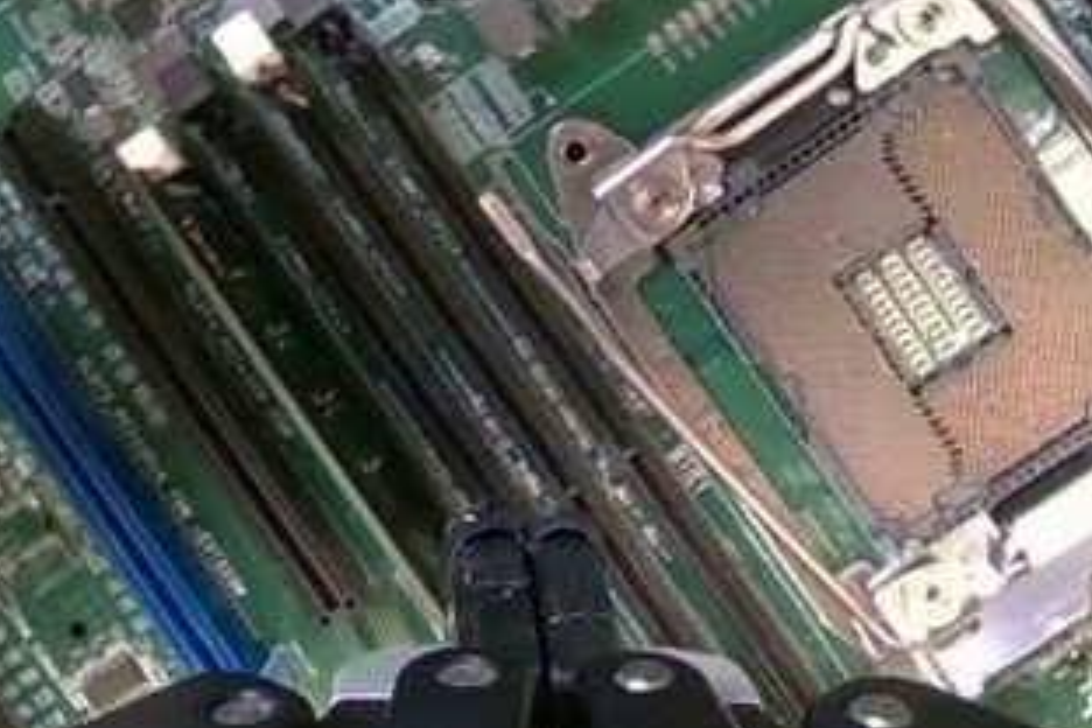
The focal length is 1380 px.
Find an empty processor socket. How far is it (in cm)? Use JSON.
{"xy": [929, 292], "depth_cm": 20.1}
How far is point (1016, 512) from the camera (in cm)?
19.8
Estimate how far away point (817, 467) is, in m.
0.203
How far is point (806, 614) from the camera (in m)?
0.204
